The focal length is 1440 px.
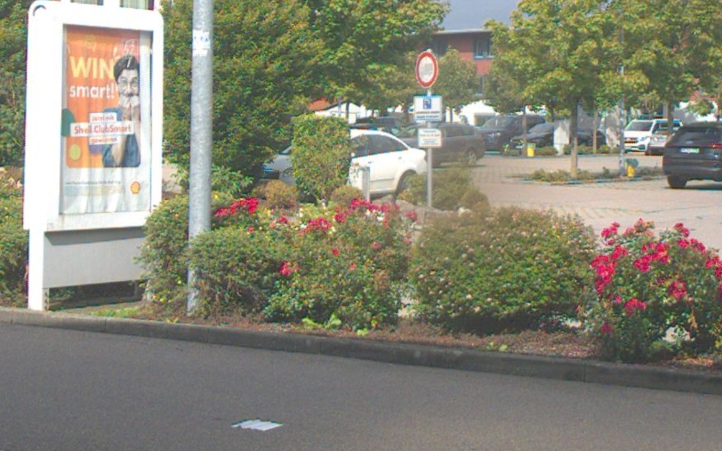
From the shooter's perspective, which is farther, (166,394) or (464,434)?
(166,394)

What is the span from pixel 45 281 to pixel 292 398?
494 centimetres

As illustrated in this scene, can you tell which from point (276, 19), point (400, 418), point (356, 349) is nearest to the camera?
point (400, 418)

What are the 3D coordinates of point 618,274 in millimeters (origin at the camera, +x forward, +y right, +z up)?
(9420, 1662, -298)

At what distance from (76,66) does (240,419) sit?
5884mm

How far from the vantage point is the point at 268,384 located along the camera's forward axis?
29.8 ft

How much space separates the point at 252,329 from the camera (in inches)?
430

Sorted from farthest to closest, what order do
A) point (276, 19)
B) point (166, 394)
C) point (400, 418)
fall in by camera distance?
point (276, 19), point (166, 394), point (400, 418)

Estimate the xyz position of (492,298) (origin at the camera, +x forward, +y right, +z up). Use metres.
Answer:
(10.28, 0.93, -0.49)

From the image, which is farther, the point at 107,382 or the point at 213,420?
the point at 107,382

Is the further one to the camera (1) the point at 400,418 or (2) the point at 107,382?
(2) the point at 107,382

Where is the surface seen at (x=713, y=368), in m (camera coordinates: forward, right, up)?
(9.29, 2.23, -0.86)

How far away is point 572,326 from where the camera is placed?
36.4 feet

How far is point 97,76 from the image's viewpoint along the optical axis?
13.2 m

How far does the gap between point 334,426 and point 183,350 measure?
303cm

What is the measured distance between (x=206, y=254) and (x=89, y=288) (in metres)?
3.34

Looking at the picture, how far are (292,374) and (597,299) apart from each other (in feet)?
6.85

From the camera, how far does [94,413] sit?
318 inches

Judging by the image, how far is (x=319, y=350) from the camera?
1041cm

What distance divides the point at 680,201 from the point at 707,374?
2252 centimetres

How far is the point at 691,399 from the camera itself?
8762 mm

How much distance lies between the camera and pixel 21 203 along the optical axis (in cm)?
1432

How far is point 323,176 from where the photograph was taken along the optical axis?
25.0m
